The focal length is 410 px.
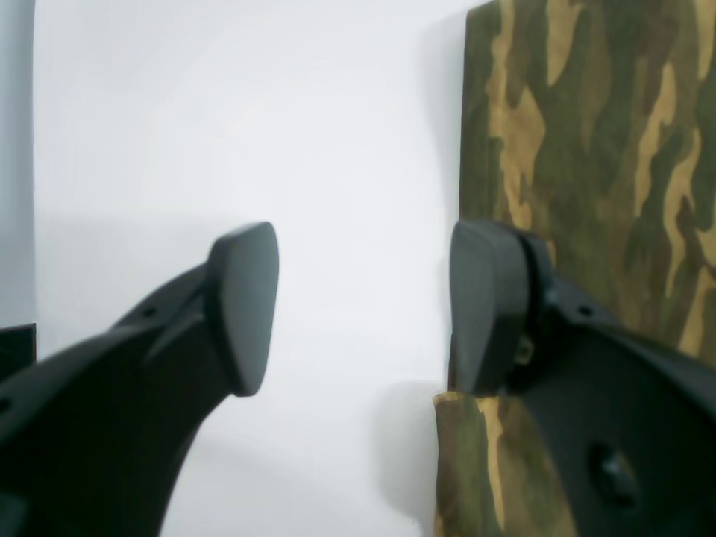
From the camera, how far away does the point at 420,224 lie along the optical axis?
20.2 cm

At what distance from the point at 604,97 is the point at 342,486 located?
22.8 centimetres

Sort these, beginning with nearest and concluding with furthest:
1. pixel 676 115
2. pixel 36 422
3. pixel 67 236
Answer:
pixel 36 422 → pixel 676 115 → pixel 67 236

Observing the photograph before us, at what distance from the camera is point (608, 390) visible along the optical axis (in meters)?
0.066

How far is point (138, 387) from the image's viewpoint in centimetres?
6.9

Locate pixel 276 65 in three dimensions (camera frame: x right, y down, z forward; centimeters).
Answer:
(-4.4, -11.1, 22.4)

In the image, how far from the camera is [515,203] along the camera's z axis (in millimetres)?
186

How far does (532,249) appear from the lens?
0.081 meters

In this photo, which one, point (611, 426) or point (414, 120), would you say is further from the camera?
point (414, 120)

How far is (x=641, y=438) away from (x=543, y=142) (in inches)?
6.04

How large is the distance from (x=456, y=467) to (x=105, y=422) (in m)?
0.173

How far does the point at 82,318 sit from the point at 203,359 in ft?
0.768

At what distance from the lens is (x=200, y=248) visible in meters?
0.243

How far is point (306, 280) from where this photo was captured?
0.731 ft

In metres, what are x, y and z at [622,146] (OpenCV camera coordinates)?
(0.116, -0.054, 0.172)

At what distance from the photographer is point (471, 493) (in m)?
0.191

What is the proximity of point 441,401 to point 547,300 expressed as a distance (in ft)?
0.437

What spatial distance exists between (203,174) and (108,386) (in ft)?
0.652

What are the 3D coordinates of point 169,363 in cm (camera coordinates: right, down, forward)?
(-3.4, 1.7, 7.4)

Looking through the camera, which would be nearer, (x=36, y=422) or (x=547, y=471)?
(x=36, y=422)

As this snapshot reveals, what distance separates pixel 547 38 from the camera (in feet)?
0.580

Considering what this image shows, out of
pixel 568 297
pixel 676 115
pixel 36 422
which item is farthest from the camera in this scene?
pixel 676 115

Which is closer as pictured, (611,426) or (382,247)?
(611,426)
